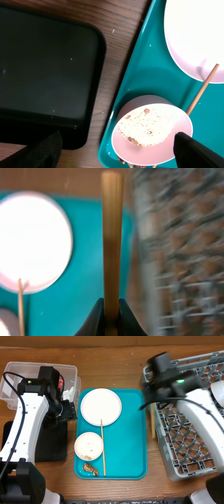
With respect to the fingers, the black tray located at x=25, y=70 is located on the left.
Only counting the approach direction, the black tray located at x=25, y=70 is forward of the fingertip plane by 0.128 m.
